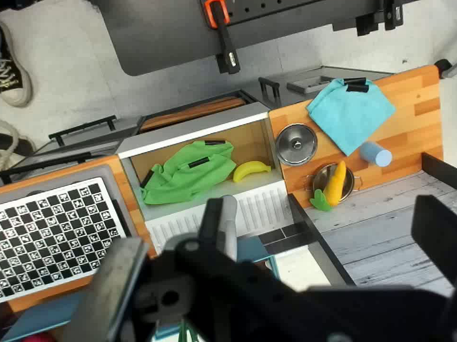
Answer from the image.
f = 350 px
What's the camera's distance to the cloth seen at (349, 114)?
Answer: 73.9cm
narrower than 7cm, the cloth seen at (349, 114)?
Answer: no
